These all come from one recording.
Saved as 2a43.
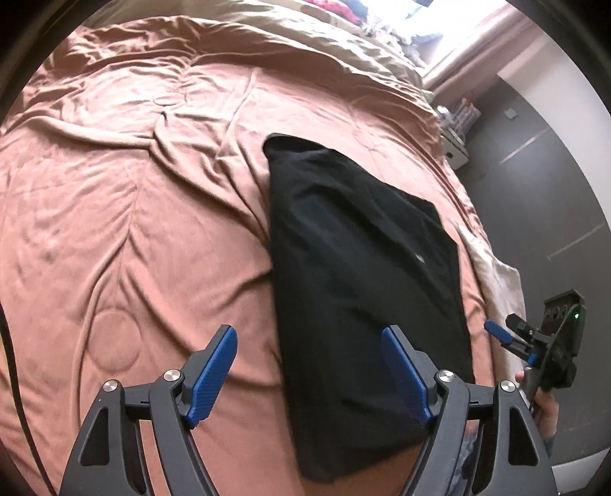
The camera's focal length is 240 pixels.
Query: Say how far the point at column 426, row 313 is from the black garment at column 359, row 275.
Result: ~0.084 m
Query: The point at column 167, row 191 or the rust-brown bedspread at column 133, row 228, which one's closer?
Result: The rust-brown bedspread at column 133, row 228
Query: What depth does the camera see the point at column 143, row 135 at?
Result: ~0.216 m
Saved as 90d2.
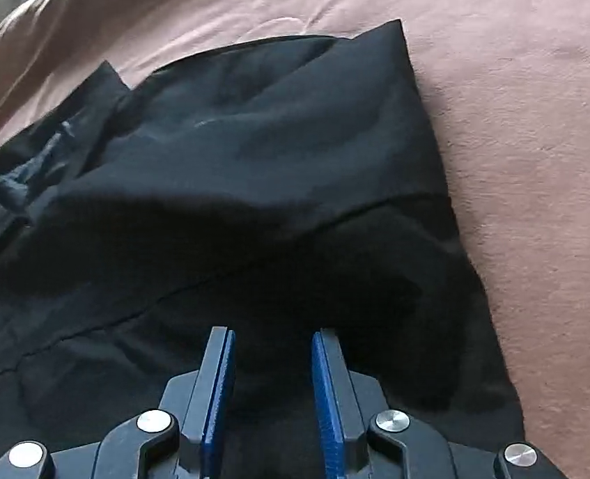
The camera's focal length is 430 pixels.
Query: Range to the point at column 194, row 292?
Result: ~0.163 m
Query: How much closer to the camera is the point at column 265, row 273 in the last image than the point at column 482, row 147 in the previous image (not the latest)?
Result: 1.010 m
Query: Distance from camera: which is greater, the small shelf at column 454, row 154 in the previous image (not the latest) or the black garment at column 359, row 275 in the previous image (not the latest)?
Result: The small shelf
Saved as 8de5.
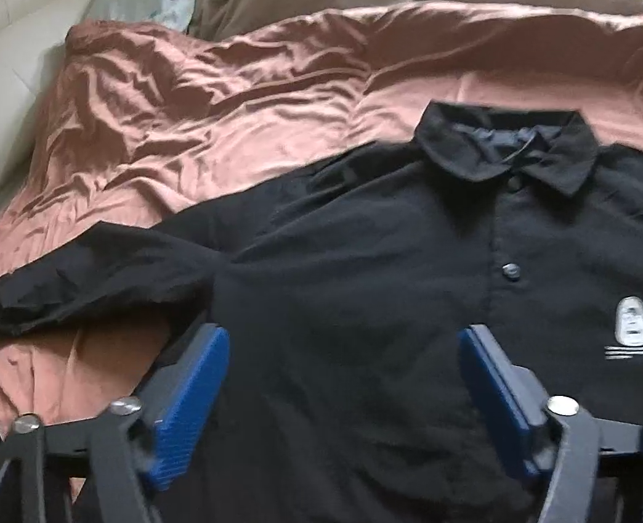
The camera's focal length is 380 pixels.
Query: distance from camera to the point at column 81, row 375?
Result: ~0.357 m
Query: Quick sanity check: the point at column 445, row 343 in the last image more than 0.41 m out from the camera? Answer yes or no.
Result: No
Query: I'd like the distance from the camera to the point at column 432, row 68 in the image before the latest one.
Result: ~0.211 m
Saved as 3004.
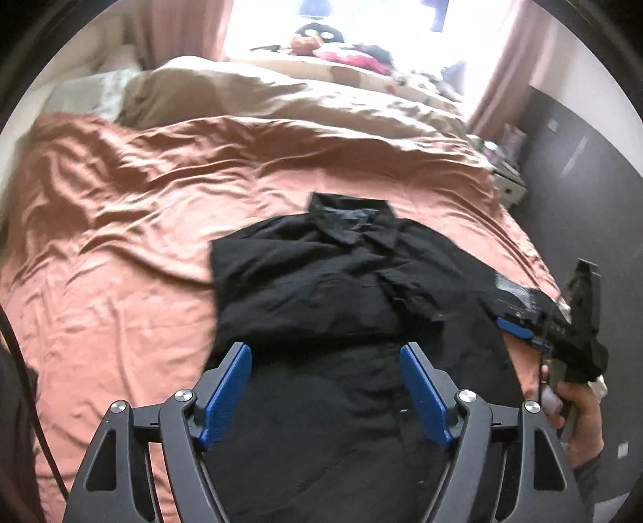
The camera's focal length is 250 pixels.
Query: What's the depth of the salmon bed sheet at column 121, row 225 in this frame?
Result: ~0.377 m
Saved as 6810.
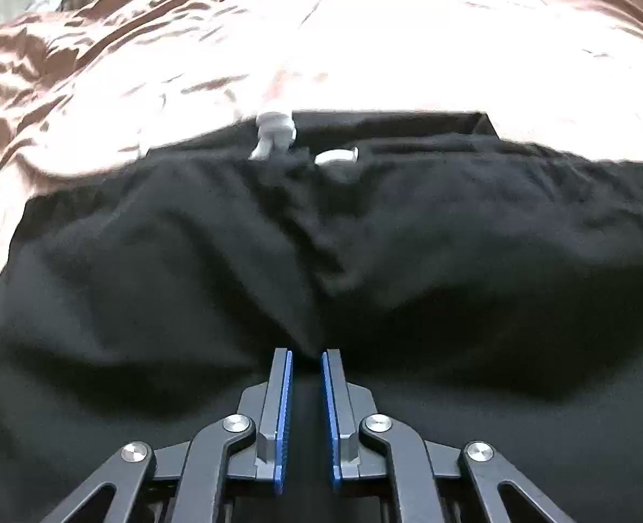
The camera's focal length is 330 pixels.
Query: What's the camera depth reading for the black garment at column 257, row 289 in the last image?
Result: ~0.134 m
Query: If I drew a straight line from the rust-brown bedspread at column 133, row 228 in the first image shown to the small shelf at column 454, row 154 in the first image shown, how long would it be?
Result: ~1.731 m
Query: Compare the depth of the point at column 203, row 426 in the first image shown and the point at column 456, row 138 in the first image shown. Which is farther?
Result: The point at column 456, row 138 in the first image shown
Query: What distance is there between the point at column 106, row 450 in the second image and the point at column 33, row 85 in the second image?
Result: ~0.471 m
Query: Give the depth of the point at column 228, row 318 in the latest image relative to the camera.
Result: ~0.135 m
